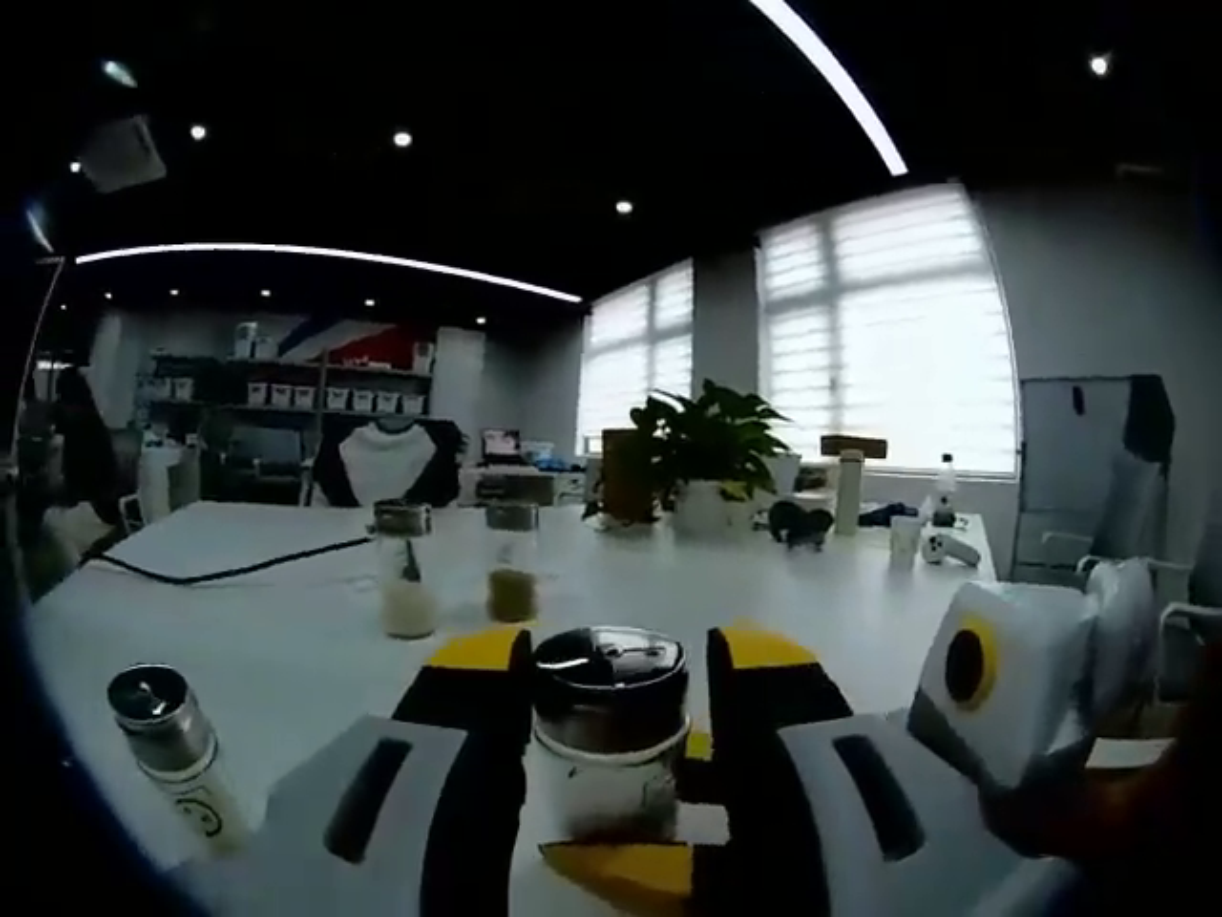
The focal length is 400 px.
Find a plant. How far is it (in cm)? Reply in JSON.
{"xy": [715, 438], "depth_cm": 90.0}
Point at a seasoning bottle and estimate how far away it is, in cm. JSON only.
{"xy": [510, 520], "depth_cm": 37.6}
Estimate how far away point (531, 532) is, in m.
0.391
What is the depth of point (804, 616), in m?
0.409
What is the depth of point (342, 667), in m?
0.222
